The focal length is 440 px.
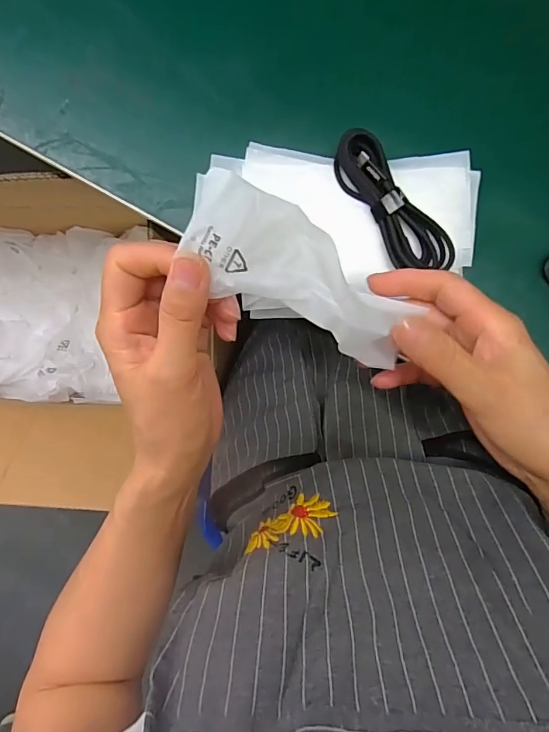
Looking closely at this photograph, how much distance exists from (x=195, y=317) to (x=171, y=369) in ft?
0.085

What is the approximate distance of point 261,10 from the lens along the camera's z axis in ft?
2.584

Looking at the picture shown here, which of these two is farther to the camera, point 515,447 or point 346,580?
point 346,580

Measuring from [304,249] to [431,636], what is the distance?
0.194m

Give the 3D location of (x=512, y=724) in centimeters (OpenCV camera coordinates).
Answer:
(9.2, 13.8, 16.9)

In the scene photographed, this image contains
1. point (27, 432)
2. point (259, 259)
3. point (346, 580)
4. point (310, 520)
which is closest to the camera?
point (259, 259)

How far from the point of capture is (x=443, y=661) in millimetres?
195

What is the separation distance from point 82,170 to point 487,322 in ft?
1.020

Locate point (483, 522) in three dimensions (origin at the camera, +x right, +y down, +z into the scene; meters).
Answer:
(0.124, 0.092, 0.258)

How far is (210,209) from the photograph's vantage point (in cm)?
19.1

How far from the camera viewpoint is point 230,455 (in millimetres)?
418

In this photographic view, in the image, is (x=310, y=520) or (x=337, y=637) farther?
(x=310, y=520)

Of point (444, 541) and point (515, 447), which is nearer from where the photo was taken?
point (515, 447)

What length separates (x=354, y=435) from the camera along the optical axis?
36.4 centimetres

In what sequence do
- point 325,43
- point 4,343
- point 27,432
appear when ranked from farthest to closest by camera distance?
point 325,43 > point 4,343 > point 27,432

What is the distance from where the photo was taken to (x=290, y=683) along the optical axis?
0.607 ft

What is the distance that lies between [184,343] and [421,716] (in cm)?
18.0

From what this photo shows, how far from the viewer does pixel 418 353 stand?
215 mm

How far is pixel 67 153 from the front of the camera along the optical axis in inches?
13.31

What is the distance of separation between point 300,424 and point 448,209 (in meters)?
0.210

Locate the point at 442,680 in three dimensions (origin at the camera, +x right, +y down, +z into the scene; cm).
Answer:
(7.2, 13.4, 18.6)

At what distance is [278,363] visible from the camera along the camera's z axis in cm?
45.8

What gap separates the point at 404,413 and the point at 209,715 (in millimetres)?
250
